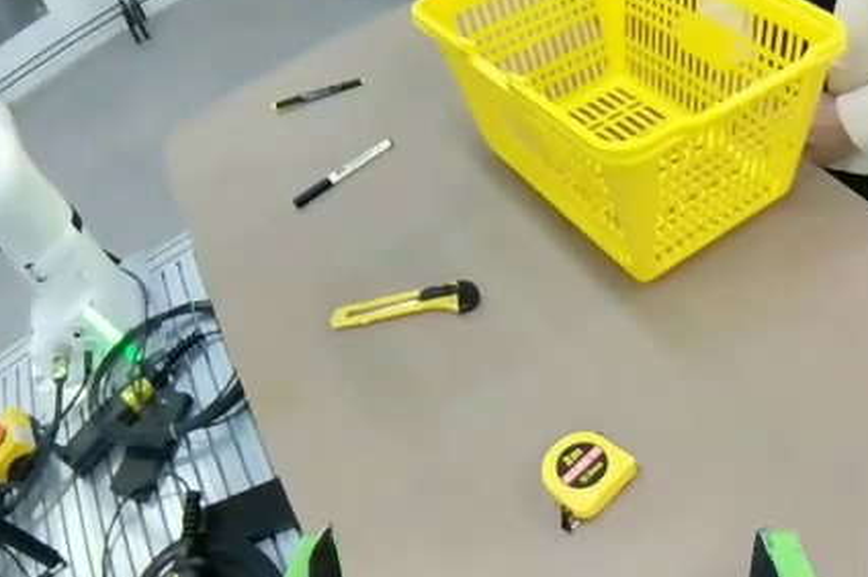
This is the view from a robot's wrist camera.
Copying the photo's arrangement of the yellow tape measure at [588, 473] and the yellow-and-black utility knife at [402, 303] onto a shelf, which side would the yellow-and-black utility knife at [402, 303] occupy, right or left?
Left

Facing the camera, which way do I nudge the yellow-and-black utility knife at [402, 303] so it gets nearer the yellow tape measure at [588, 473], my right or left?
Left

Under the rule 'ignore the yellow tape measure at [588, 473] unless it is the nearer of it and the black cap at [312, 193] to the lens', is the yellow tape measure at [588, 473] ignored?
No

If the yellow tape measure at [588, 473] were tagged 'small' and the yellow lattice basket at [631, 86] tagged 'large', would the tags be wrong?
No

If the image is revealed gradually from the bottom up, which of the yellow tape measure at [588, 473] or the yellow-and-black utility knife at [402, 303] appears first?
The yellow tape measure

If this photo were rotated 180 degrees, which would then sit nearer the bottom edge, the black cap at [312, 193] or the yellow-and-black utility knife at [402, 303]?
The black cap

